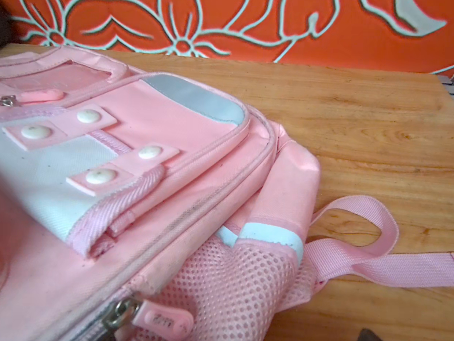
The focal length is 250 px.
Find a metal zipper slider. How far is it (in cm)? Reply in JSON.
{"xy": [168, 321], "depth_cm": 10.0}
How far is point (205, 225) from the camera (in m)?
0.134
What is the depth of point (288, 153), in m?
0.178
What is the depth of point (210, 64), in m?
0.381
